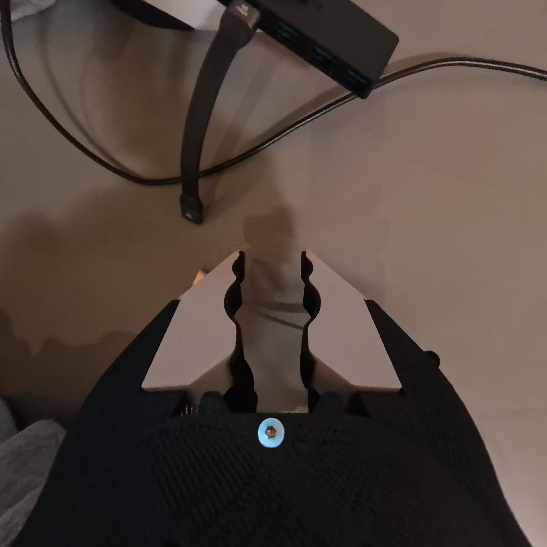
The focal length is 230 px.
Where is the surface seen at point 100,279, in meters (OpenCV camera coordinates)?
(-0.140, 0.005, 0.186)

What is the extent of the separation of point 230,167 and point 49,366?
0.221m

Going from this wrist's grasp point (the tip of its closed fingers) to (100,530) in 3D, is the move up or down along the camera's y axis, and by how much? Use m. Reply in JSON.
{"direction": "down", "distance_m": 0.056}

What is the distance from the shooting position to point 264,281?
172mm

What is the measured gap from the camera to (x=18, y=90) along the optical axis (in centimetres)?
19.2

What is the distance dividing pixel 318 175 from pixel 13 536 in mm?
293

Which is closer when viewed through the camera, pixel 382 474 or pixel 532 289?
pixel 382 474

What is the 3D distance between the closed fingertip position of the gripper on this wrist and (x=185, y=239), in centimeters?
7.4

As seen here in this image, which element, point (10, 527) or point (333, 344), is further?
point (10, 527)

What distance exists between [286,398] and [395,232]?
143mm

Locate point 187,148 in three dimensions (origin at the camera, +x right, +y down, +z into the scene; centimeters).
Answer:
(-4.7, -6.8, 12.5)

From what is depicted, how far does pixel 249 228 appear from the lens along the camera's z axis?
6.81 inches

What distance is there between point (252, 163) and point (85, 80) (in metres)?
0.156

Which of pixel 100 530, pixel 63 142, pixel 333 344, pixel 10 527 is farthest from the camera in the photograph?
pixel 63 142

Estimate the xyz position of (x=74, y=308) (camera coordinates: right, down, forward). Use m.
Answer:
(-0.164, 0.029, 0.188)

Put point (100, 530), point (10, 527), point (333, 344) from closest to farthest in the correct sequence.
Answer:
point (100, 530) → point (333, 344) → point (10, 527)

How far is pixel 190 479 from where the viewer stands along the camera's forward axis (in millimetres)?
44

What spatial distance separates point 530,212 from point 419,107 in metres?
0.102

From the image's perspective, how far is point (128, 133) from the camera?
0.601ft

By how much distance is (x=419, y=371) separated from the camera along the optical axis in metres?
0.067

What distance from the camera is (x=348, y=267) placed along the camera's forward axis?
165mm

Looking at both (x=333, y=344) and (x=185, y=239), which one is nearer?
(x=333, y=344)

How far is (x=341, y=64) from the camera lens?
11.2cm

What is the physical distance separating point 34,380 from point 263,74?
0.307m

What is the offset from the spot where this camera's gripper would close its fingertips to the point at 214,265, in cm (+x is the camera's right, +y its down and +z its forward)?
(-4.5, 0.7, 2.3)

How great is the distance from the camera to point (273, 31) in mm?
114

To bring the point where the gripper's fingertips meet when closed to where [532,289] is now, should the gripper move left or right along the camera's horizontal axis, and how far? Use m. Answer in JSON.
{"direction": "right", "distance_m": 0.171}
